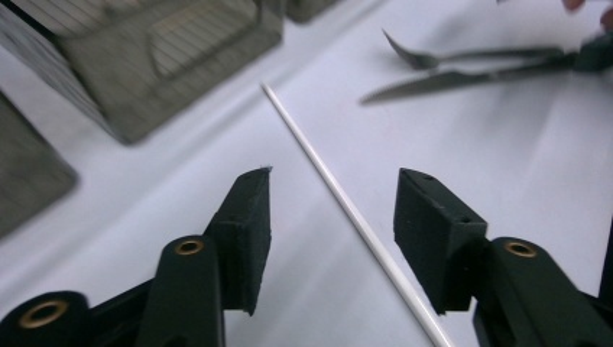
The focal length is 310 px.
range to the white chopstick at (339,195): 192 mm.
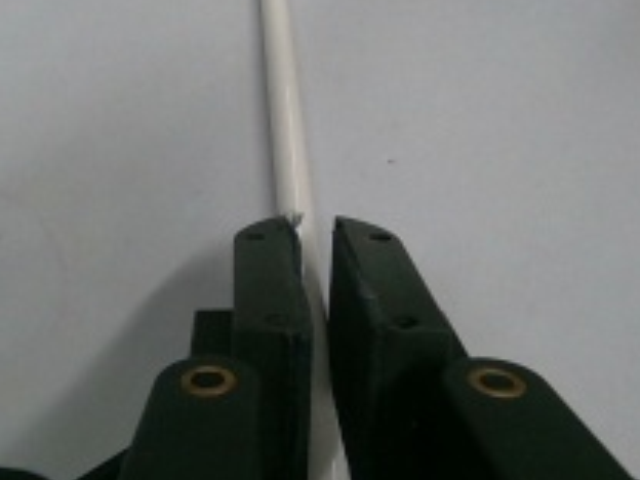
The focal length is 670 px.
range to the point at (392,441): 79 mm.
